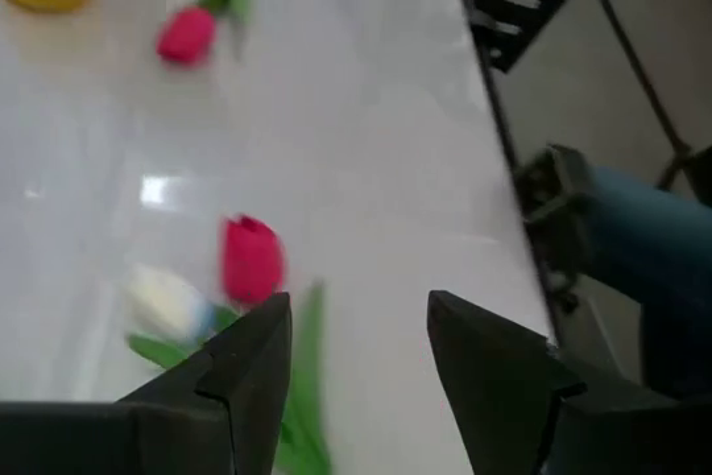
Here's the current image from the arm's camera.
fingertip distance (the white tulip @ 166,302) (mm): 120
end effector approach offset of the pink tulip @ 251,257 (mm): 105
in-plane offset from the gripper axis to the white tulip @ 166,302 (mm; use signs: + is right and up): (-81, -39)
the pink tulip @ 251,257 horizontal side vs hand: left
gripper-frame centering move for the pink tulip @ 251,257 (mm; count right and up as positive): (-44, -27)
